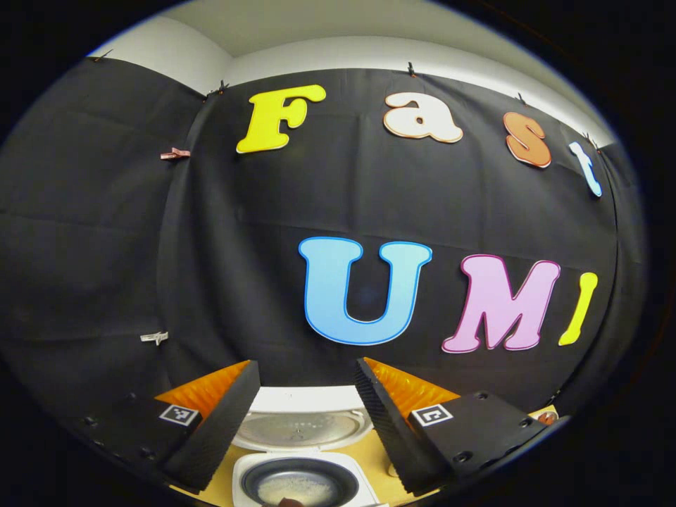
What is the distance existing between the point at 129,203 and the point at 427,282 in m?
0.878

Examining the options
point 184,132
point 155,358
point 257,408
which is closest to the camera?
point 257,408

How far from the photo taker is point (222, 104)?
0.626 m

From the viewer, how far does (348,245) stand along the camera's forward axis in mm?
550

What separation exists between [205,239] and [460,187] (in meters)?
0.725

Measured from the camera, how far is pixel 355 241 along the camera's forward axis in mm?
547

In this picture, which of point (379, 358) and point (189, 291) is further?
point (189, 291)

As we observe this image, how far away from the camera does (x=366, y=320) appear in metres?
0.531

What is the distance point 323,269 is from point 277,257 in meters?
0.129

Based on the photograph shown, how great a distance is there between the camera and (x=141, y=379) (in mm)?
409

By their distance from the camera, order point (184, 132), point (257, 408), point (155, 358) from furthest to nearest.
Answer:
point (184, 132), point (155, 358), point (257, 408)

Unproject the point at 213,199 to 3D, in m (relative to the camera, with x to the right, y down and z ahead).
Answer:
(-0.364, -0.186, 0.576)

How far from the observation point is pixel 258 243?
582mm

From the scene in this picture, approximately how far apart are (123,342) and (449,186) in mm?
1063

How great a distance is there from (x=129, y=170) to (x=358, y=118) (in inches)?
28.44

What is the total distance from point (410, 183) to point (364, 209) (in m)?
0.145

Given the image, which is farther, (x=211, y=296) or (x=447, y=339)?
(x=211, y=296)

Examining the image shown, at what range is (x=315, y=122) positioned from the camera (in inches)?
22.27

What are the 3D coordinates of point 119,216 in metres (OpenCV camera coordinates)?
(-0.626, -0.133, 0.414)

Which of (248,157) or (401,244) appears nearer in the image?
(401,244)

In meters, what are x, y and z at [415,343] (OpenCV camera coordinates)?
(0.205, 0.253, 0.507)

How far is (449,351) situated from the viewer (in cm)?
48.7

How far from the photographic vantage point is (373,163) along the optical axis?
53.9 centimetres
